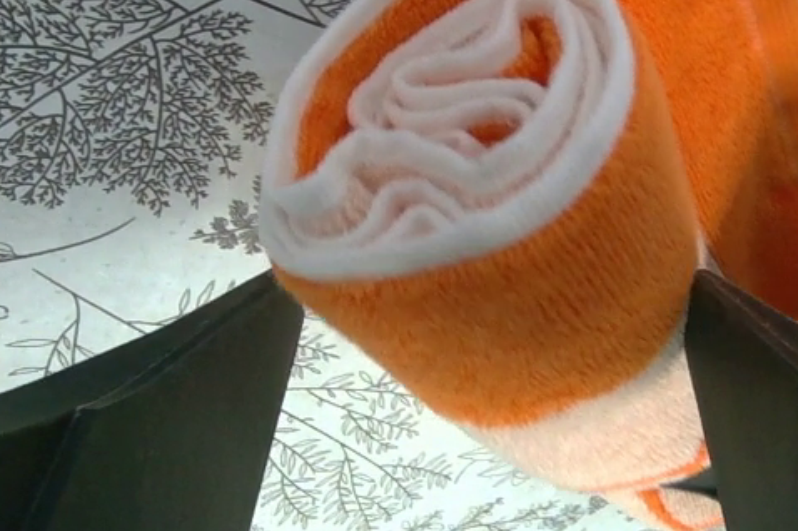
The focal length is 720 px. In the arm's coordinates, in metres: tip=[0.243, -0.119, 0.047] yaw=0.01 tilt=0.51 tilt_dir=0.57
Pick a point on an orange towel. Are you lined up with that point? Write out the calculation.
Orange towel: at (555, 141)
Spot straight below the gripper: (489, 284)
Error right in the image ≈ 0.003 m
Error up in the image ≈ 0.043 m
Image right, in the arm's axes = (cos(yaw), sin(yaw)) = (cos(0.01), sin(0.01)) = (1.000, 0.010)
Image up, in the arm's axes = (-sin(yaw), cos(yaw)) = (-0.010, 1.000)
Move = error right * image right + error up * image up = 0.003 * (1.000, 0.010) + 0.043 * (-0.010, 1.000) = (0.003, 0.043) m
Target = tip + move = (0.243, -0.119) + (0.003, 0.043) = (0.246, -0.076) m
Length of the move = sqrt(0.003^2 + 0.043^2) = 0.043 m
Lined up (within 0.02 m)? 0.043 >= 0.02, so no
